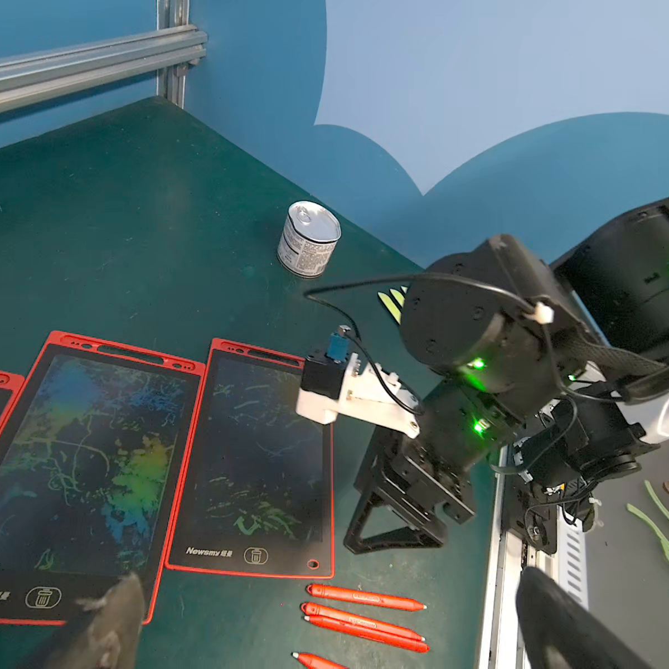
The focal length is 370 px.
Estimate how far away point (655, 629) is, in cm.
43.5
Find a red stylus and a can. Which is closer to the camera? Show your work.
Red stylus: pixel (312, 609), depth ≈ 31.3 cm
Can: pixel (312, 226), depth ≈ 48.4 cm
Compare the depths: 31.3 < 48.4
Closer to the camera: red stylus
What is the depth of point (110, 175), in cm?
48.5
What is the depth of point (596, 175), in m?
0.515
